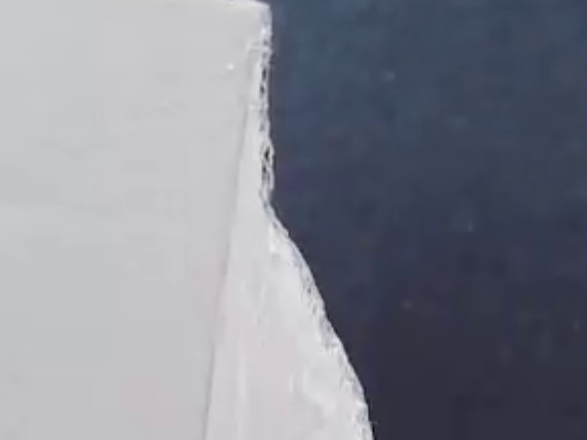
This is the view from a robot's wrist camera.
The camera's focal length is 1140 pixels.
**Measure how far pixel [150, 119] and pixel [107, 123] are from each other. In centimeters, please. Leave out the unit.**
0.8

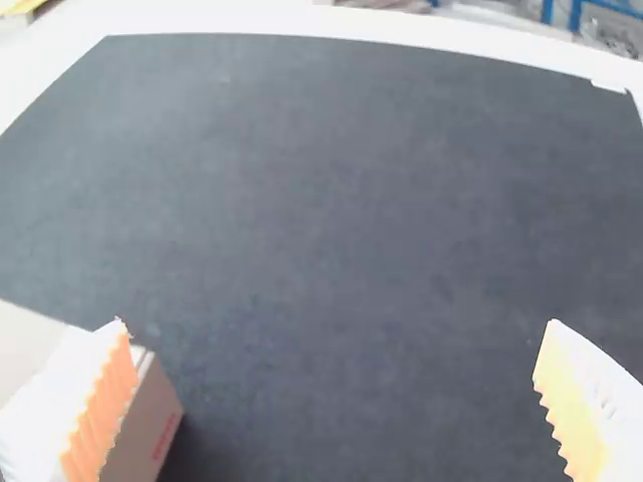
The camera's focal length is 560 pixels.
**Measure how far pixel [492, 378] and pixel [423, 194] are from each other. In centimeters, please. Leave out the unit.**
24.0

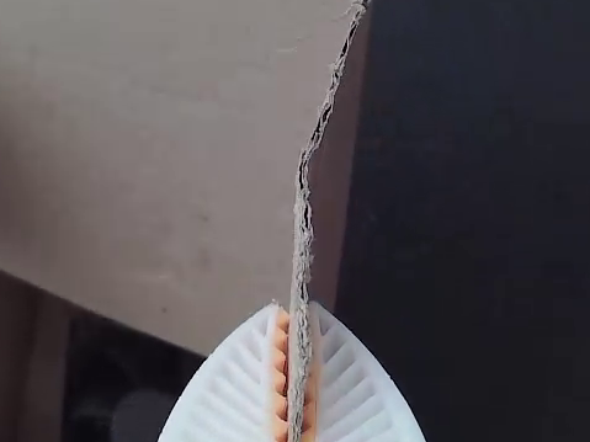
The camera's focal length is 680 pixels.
**Measure how far pixel [174, 287] and pixel [529, 209] are from each other. In centimeters, please. Leave out the unit.**
15.5

